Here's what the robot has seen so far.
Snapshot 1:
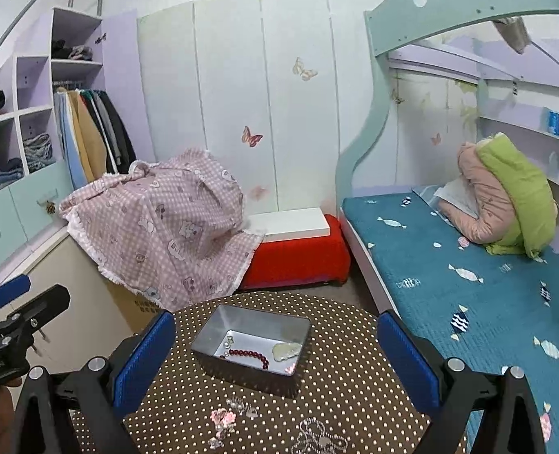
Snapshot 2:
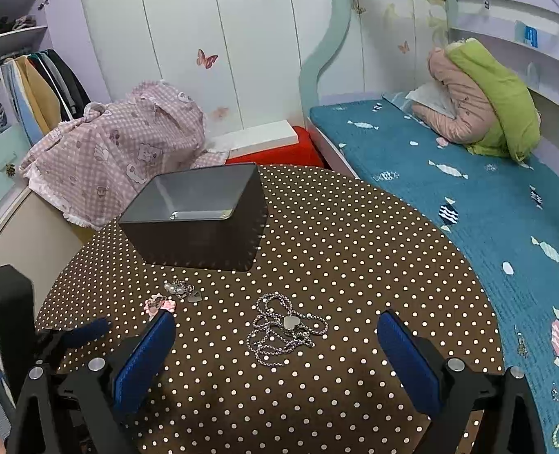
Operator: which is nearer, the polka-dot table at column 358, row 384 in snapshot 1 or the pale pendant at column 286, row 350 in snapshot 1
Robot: The polka-dot table
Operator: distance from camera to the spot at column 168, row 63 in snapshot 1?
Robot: 46.3 inches
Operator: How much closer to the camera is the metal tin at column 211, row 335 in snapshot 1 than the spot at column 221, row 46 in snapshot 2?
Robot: 30.5 inches
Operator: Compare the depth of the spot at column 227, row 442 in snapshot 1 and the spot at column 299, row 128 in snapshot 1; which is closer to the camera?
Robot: The spot at column 227, row 442 in snapshot 1
